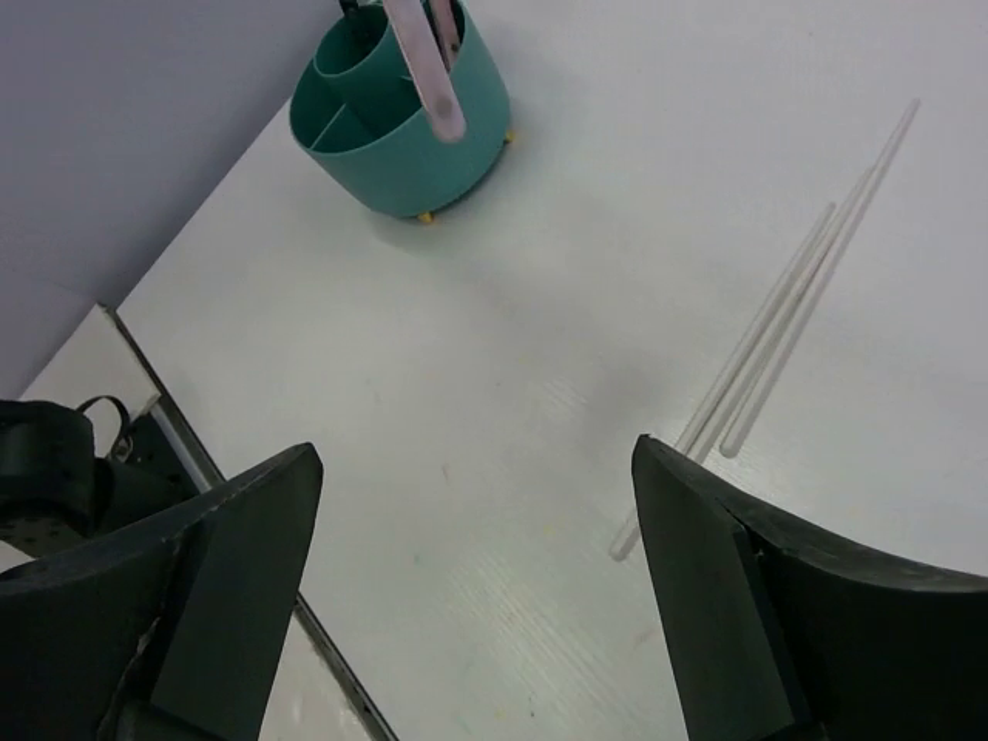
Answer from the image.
Query: How far forward must the end effector still travel before its fingertips come level with the round teal cup (cm)?
Result: 28.2 cm
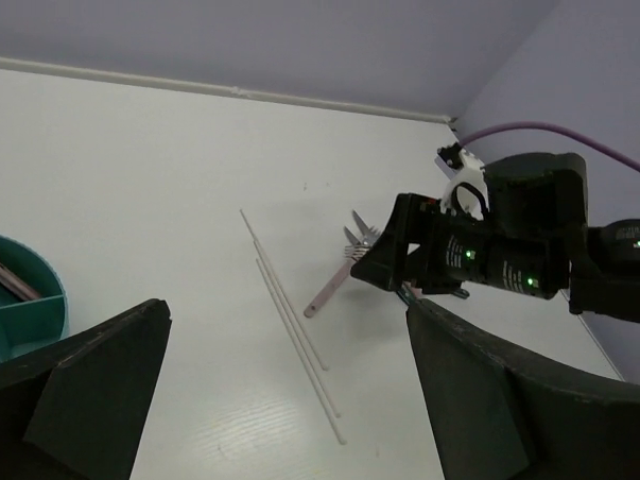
Query: How far forward must the end effector still travel before its fingertips come level with the teal divided cup at pixel (x=24, y=312) (cm)?
Result: 7.6 cm
